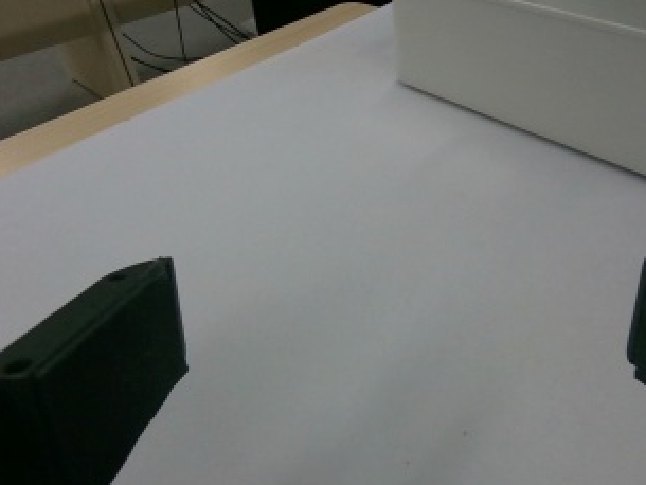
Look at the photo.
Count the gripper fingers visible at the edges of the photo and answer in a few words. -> Two gripper fingers
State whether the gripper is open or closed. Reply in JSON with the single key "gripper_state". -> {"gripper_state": "open"}
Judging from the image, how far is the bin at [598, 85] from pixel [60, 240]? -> 14.1 in
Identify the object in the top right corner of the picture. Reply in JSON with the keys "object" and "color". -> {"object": "box or bin", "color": "white"}
